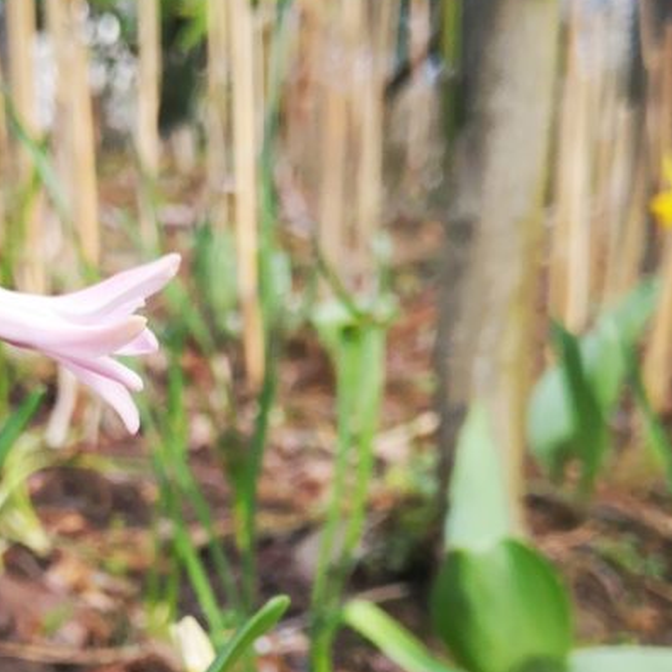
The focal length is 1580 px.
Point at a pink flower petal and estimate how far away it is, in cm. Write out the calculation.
Location: (121, 290)
Edges: (65, 312), (181, 262)
Apparent size = √((181 - 65)² + (312 - 262)²) = 126 px
Actual size ≈ 1.5 cm
Distance from the camera = focal length · actual size / apparent size = 1580 · 1.5 / 126 = 18.8 cm
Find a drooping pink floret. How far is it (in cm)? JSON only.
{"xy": [70, 325], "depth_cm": 19.0}
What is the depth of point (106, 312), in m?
0.192
